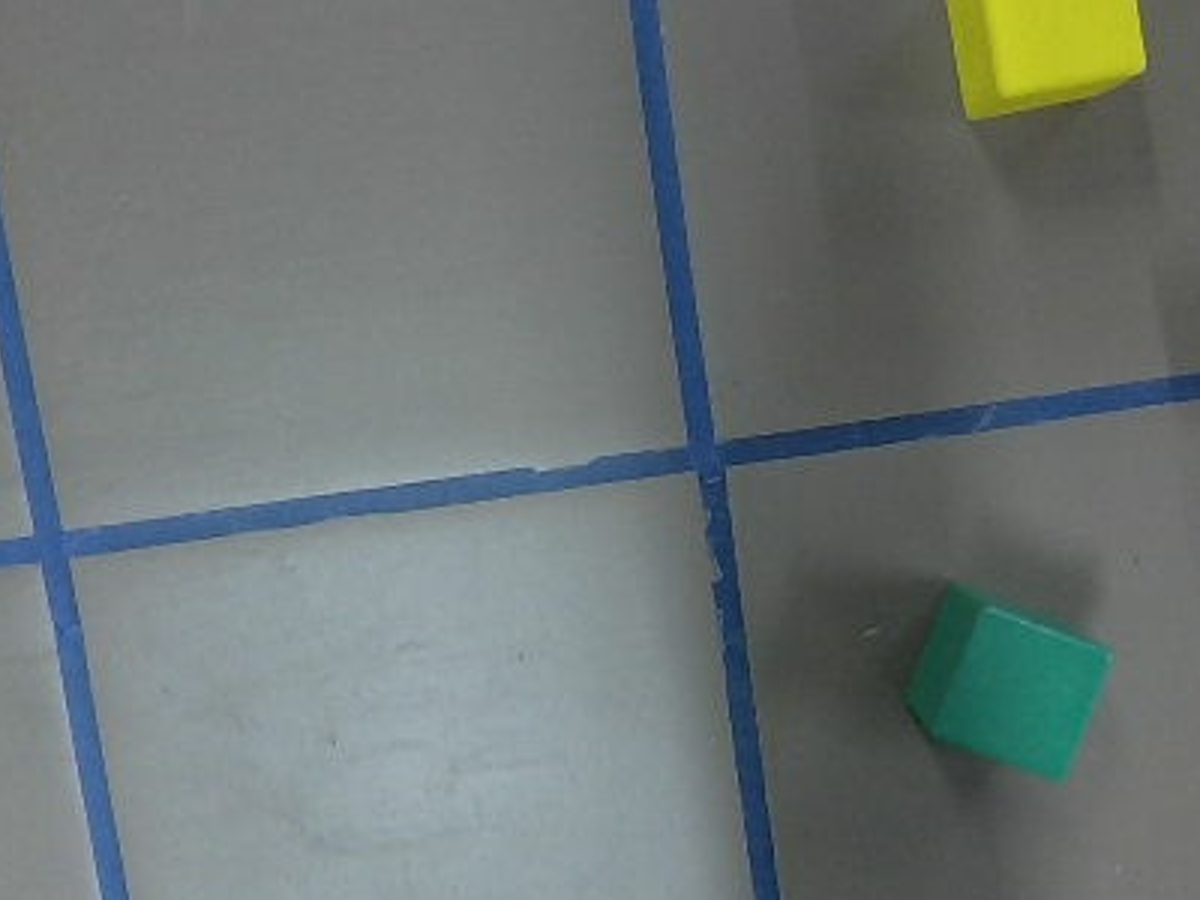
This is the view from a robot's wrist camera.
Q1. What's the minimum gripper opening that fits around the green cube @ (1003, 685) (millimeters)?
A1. About 60mm

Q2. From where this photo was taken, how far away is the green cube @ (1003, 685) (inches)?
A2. About 18.1in

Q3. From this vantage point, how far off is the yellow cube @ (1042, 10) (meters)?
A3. About 0.444m

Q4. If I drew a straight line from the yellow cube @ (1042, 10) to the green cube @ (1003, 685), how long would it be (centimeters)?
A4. About 21.7cm

